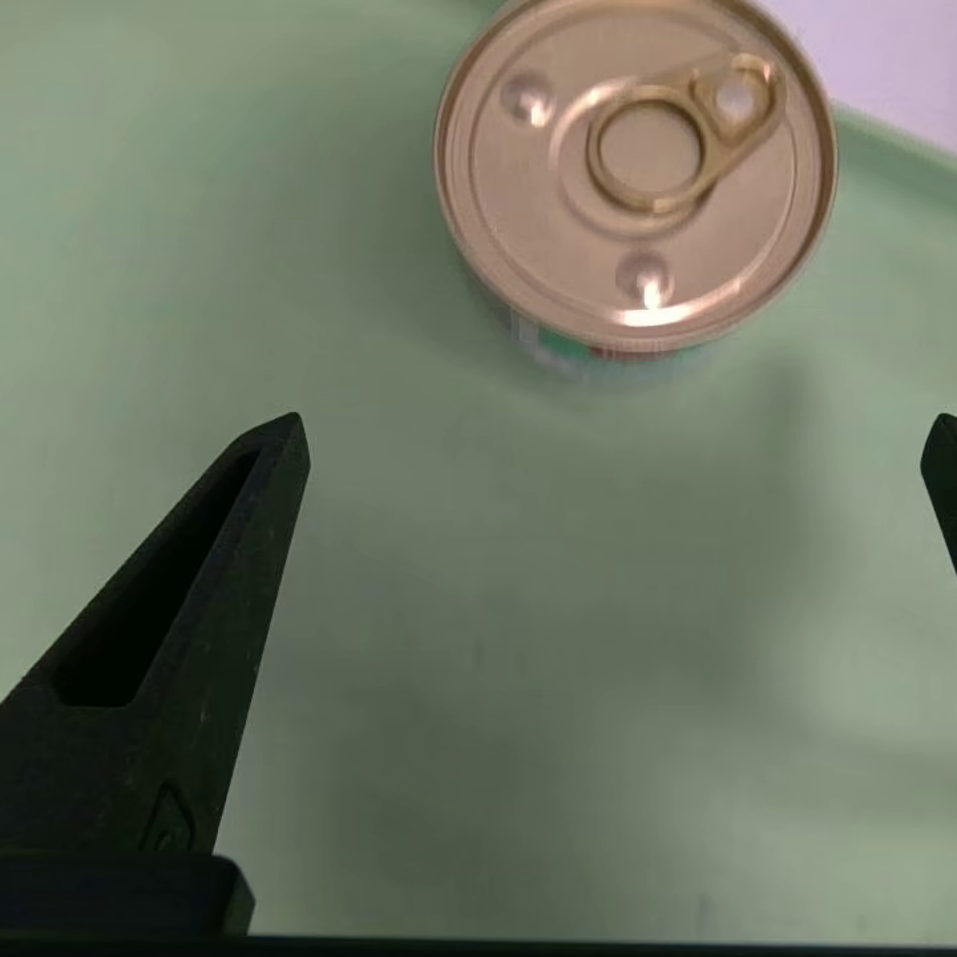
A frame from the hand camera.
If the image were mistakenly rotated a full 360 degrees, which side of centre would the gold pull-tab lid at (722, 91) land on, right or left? Right.
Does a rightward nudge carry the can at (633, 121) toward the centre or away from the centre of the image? Away from the centre.
